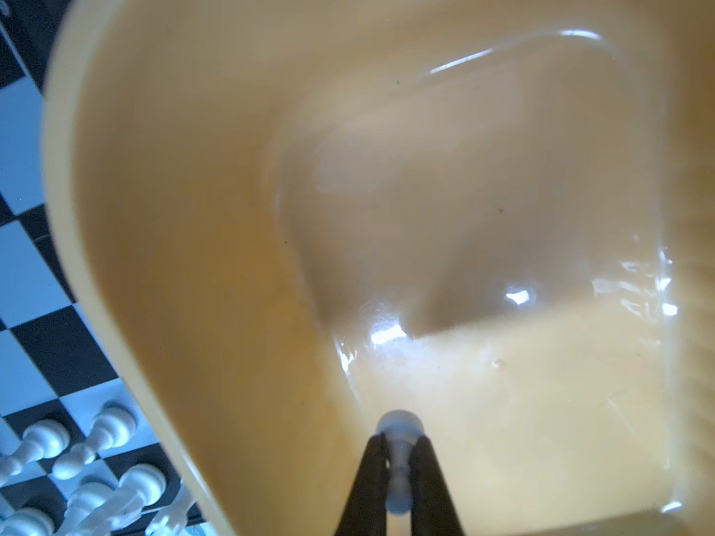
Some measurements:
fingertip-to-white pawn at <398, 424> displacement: left by 0.0cm, up by 0.7cm, forward by 0.4cm
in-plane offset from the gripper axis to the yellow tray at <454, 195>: right by 2.0cm, up by 6.0cm
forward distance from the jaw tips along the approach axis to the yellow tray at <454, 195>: 5.1cm
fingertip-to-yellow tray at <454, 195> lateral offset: right by 2.0cm
